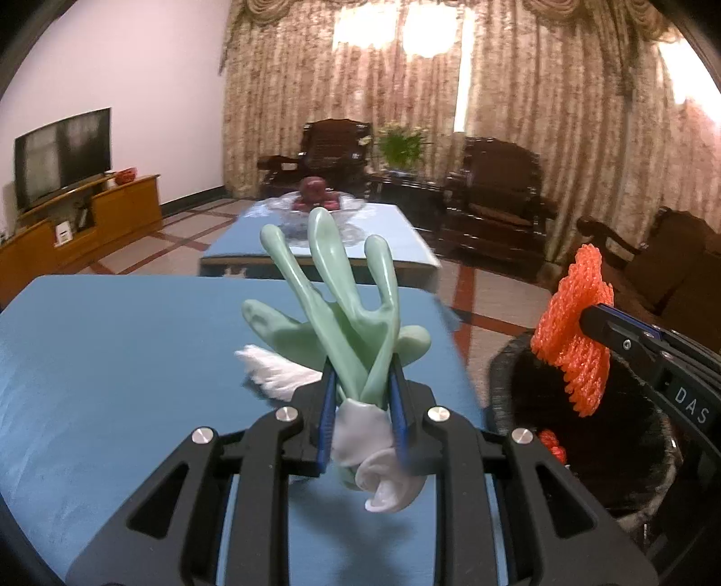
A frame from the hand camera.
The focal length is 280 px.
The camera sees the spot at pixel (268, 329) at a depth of 135 mm.
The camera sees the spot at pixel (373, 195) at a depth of 2305 mm.
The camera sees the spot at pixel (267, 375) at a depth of 271 mm.
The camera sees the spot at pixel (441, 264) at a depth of 1867 mm.
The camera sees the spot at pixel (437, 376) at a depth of 331 mm.
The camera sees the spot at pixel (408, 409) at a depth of 75 mm.
